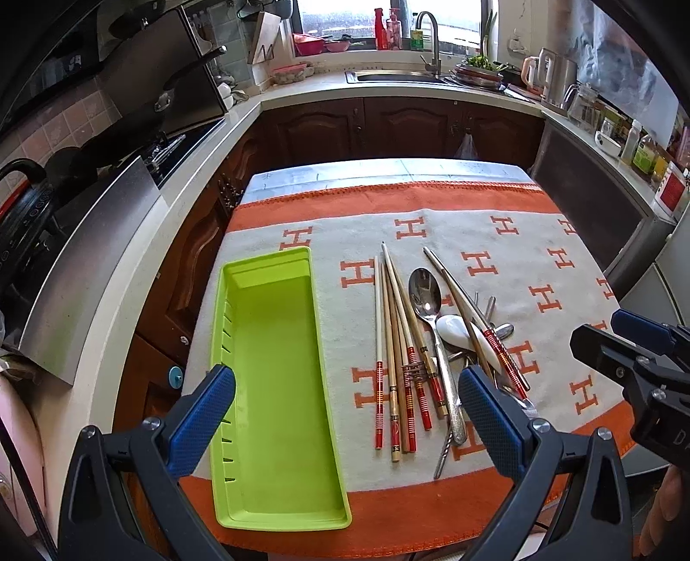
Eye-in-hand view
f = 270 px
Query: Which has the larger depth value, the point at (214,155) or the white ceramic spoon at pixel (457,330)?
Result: The point at (214,155).
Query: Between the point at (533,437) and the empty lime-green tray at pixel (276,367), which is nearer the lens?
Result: The point at (533,437).
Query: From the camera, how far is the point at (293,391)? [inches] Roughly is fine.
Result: 10 in.
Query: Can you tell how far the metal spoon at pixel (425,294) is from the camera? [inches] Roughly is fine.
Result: 12 in.
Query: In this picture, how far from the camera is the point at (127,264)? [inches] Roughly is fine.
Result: 11 in.
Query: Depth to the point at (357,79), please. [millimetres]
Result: 825 mm.
